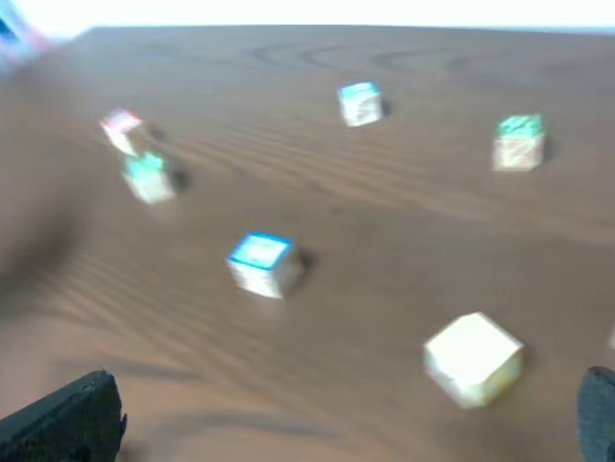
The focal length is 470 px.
What's the distance to point (x=350, y=310) from the camera position, in m? Just the number.
Answer:
0.305
Given 0.33 metres, is point (x=290, y=113) nearer the camera than that? Yes or no?
Answer:
No.
Pick the nearer of point (x=452, y=26) and point (x=510, y=231).
Answer:
point (x=510, y=231)
Camera distance of point (x=306, y=443), in m? Just the number.
Answer:
0.249
Judge whether point (x=181, y=375) lies more than 0.14 metres away from the camera. Yes or no?
Answer:
Yes.
Would you say point (x=248, y=336) sits under 0.24 metres away from the camera? Yes or no?
Answer:
No.
